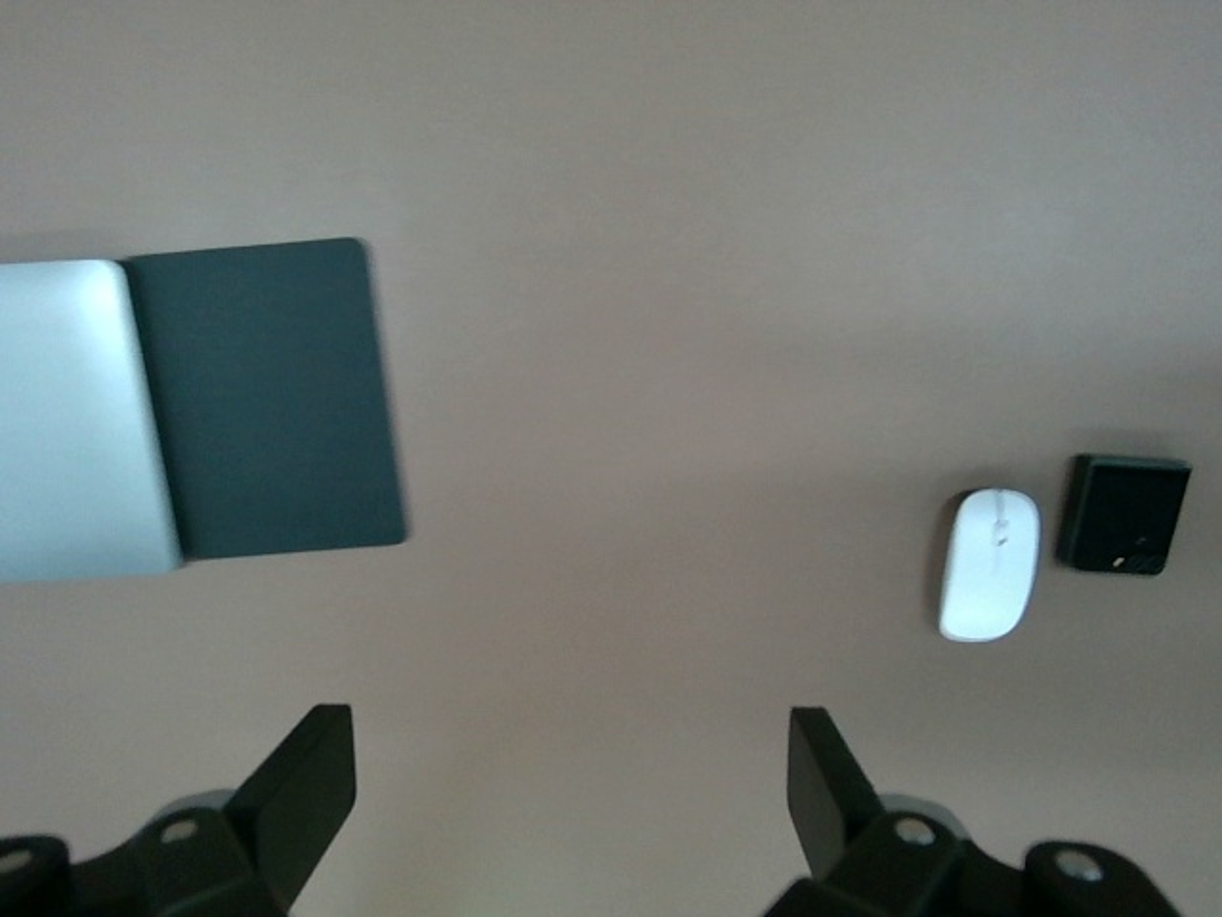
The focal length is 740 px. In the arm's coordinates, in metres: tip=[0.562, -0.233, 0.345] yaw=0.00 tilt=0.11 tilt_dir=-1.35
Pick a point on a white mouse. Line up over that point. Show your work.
White mouse: pixel (995, 535)
Going straight down, the gripper lands at: (589, 458)
Error right in the picture ~ 0.279 m
Error up in the picture ~ -0.057 m
Picture right, in the arm's axes = (cos(yaw), sin(yaw)) = (cos(0.00), sin(0.00)) = (1.000, 0.000)
Picture up, in the arm's axes = (-sin(yaw), cos(yaw)) = (0.000, 1.000)
Move = error right * picture right + error up * picture up = 0.279 * (1.000, 0.000) + (-0.057) * (0.000, 1.000) = (0.279, -0.057) m
Target = tip + move = (0.562, -0.233) + (0.279, -0.057) = (0.841, -0.290) m
Length of the move = sqrt(0.279**2 + (-0.057)**2) = 0.285 m
Lined up before moving (within 0.02 m)? 0.285 >= 0.02, so no
